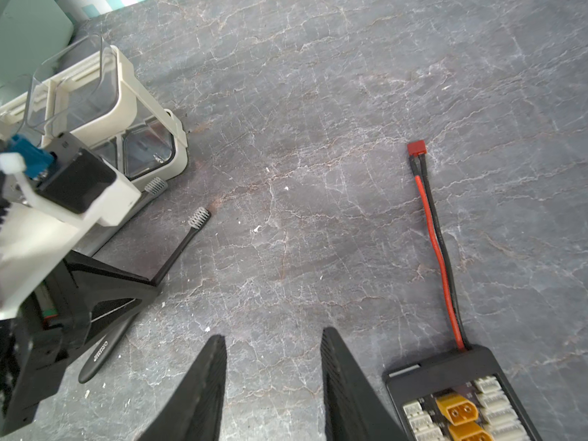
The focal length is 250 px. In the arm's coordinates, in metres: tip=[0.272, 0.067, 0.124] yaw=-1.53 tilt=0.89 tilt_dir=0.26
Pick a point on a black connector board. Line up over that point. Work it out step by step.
Black connector board: at (445, 376)
Where the gripper would land: (307, 340)
Offset right in the image ≈ 0.088 m
Offset up in the image ≈ -0.017 m
Image right, in the arm's axes = (cos(yaw), sin(yaw)) = (cos(-1.53), sin(-1.53)) = (0.041, -0.999)
Image up, in the arm's axes = (-sin(yaw), cos(yaw)) = (0.999, 0.041)
Move = offset right × image right + offset up × image up = 0.088 × (0.041, -0.999) + (-0.017) × (0.999, 0.041) = (-0.013, -0.089) m
Target = tip + move = (0.272, 0.067) + (-0.013, -0.089) = (0.259, -0.022) m
Distance to move = √((-0.013)² + (-0.089)²) = 0.090 m
Lined up to begin with (within 0.02 m)? 0.090 ≥ 0.02, so no
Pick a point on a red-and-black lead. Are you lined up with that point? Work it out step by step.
Red-and-black lead: at (433, 237)
Where the gripper would land: (307, 340)
Offset right in the image ≈ 0.101 m
Offset up in the image ≈ 0.069 m
Image right, in the arm's axes = (cos(yaw), sin(yaw)) = (cos(-1.53), sin(-1.53)) = (0.041, -0.999)
Image up, in the arm's axes = (-sin(yaw), cos(yaw)) = (0.999, 0.041)
Move = offset right × image right + offset up × image up = 0.101 × (0.041, -0.999) + 0.069 × (0.999, 0.041) = (0.073, -0.098) m
Target = tip + move = (0.272, 0.067) + (0.073, -0.098) = (0.345, -0.031) m
Distance to move = √(0.073² + (-0.098)²) = 0.122 m
Lined up (within 0.02 m)? 0.122 ≥ 0.02, so no
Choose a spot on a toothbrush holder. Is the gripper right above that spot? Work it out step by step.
Toothbrush holder: at (139, 114)
Where the gripper would land: (307, 340)
Offset right in the image ≈ -0.132 m
Offset up in the image ≈ 0.172 m
Image right, in the arm's axes = (cos(yaw), sin(yaw)) = (cos(-1.53), sin(-1.53)) = (0.041, -0.999)
Image up, in the arm's axes = (-sin(yaw), cos(yaw)) = (0.999, 0.041)
Move = offset right × image right + offset up × image up = -0.132 × (0.041, -0.999) + 0.172 × (0.999, 0.041) = (0.166, 0.139) m
Target = tip + move = (0.272, 0.067) + (0.166, 0.139) = (0.438, 0.206) m
Distance to move = √(0.166² + 0.139²) = 0.217 m
Lined up (within 0.02 m)? 0.217 ≥ 0.02, so no
